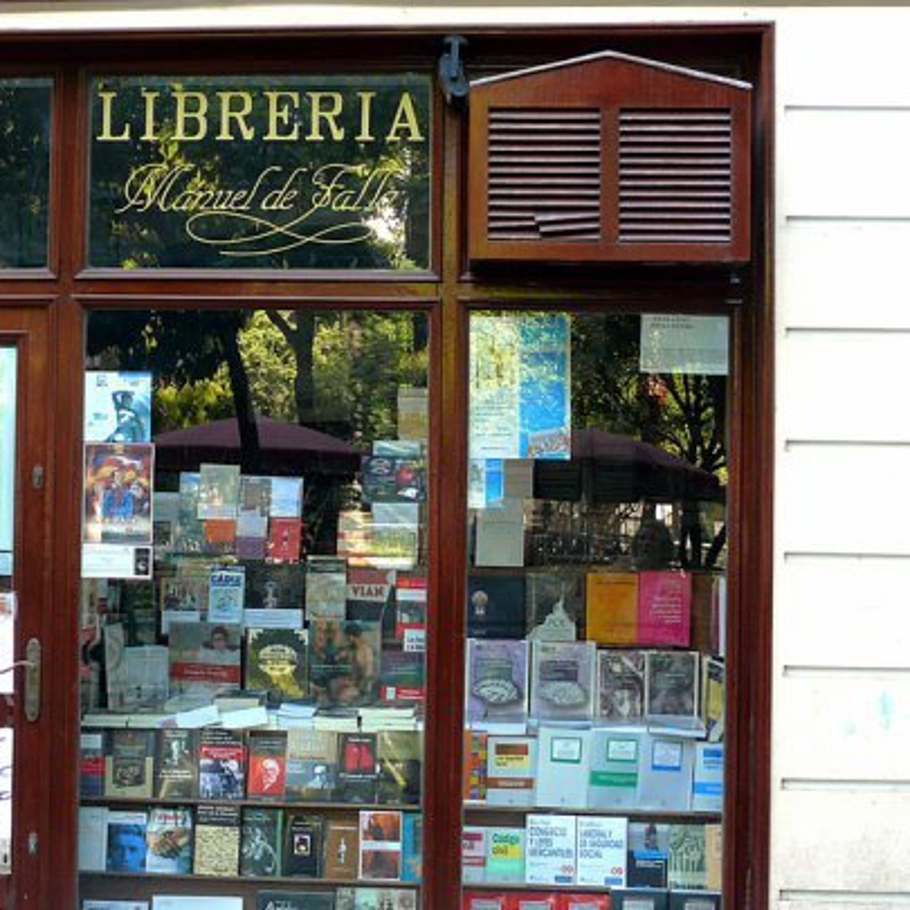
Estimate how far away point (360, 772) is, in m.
4.582
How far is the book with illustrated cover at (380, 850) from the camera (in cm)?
452.3
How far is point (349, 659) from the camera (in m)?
4.629
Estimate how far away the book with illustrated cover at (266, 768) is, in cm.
465.6
